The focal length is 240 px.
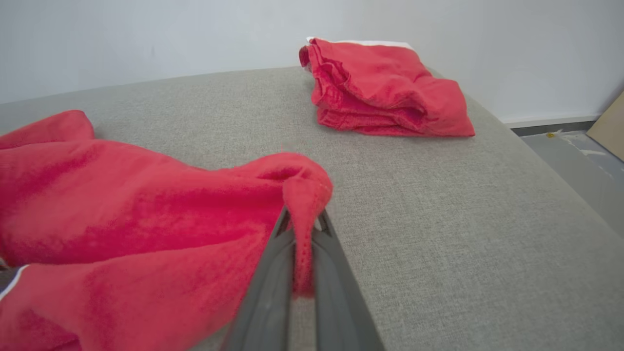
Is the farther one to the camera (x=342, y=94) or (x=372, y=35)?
(x=372, y=35)

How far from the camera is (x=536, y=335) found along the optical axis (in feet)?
0.413

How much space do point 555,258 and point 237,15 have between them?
21.37 inches

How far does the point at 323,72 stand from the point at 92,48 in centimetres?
50.2

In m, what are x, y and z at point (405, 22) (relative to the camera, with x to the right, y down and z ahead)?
(0.192, -0.310, 0.482)

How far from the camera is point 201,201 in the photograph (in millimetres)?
141

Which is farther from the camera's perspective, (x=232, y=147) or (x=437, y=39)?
(x=437, y=39)

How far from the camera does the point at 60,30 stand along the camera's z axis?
40.5 centimetres

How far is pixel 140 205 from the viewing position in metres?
0.138

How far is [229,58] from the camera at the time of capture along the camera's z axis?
0.486 metres

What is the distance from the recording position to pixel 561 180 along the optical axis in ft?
0.672

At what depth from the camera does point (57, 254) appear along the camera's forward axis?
5.10 inches

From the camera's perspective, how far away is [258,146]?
215 mm

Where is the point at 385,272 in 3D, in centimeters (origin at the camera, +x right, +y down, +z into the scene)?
(4.5, 6.1, 14.6)

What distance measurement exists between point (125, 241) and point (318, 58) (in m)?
0.211

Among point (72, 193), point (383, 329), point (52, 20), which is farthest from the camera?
point (52, 20)

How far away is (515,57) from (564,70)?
19.3cm

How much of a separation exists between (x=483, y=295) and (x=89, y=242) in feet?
0.761

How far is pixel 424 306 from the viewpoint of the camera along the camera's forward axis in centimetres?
13.4

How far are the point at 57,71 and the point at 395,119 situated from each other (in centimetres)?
64.9

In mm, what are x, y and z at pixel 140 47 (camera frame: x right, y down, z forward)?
(-328, -244, 447)

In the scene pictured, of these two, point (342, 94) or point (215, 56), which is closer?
point (342, 94)

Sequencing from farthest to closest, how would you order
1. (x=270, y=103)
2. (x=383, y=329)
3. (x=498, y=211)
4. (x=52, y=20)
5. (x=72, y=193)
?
(x=52, y=20) > (x=270, y=103) > (x=498, y=211) > (x=72, y=193) > (x=383, y=329)
